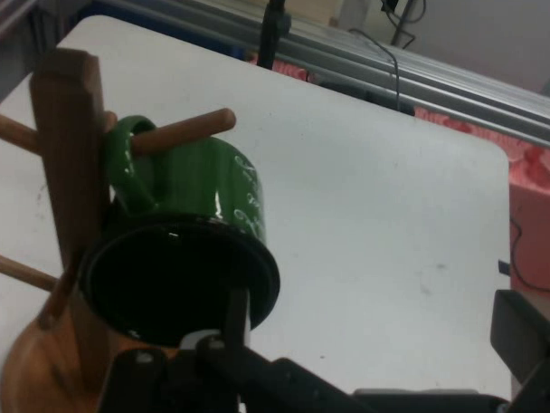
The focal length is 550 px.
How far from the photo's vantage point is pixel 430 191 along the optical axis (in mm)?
666

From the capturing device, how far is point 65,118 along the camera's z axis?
20.9 cm

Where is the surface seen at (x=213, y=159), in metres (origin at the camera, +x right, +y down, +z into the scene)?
(-0.030, -0.022, 0.263)

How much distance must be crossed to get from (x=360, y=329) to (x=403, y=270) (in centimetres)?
9.2

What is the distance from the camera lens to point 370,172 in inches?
26.28

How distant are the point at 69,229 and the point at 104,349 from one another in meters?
0.152

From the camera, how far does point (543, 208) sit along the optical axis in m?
1.132

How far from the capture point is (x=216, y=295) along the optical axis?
0.283 m

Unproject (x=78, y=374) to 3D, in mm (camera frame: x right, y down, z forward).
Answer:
(-158, 135, 444)

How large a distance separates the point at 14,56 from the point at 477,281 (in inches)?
31.08

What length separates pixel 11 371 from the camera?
432 mm

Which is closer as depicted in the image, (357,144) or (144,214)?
(144,214)

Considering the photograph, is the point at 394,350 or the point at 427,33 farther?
the point at 427,33

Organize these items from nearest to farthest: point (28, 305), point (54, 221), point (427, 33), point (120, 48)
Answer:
1. point (54, 221)
2. point (28, 305)
3. point (120, 48)
4. point (427, 33)

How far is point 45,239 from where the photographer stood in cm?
53.1

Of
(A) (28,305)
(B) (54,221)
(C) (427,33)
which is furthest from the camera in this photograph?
(C) (427,33)

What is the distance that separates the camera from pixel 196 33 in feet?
3.185

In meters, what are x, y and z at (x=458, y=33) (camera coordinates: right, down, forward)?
(0.350, -0.332, 1.053)

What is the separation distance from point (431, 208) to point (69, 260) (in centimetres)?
47.2

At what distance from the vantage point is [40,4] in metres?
0.956

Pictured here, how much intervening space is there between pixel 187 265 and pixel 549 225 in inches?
42.36

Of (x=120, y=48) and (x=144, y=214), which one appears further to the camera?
(x=120, y=48)

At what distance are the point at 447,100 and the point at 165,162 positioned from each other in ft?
2.536
